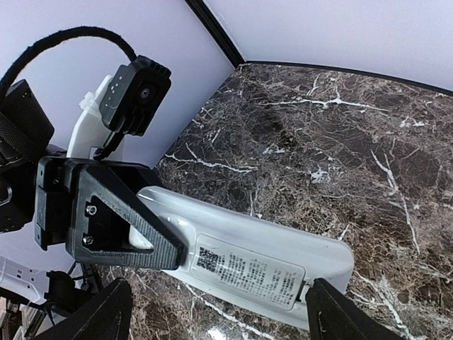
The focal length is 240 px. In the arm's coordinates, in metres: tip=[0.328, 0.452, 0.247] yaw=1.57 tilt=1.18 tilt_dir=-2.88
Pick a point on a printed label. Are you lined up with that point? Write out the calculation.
Printed label: pixel (255, 276)
Where the gripper would land, going straight down: (241, 298)
Error right in the image: about 0.010 m
Error up in the image: about 0.009 m
Image right, in the arm's axes = (cos(yaw), sin(yaw)) = (cos(1.57), sin(1.57)) = (0.001, 1.000)
Image up, in the arm's axes = (-sin(yaw), cos(yaw)) = (-1.000, 0.001)
Move = error right * image right + error up * image up = 0.010 * (0.001, 1.000) + 0.009 * (-1.000, 0.001) = (-0.009, 0.010) m
Goal = tip + move = (0.328, 0.452) + (-0.009, 0.010) = (0.319, 0.462) m
Length of the move = sqrt((-0.009)^2 + 0.010^2) = 0.013 m
Lined up (within 0.02 m)? 0.013 < 0.02, so yes
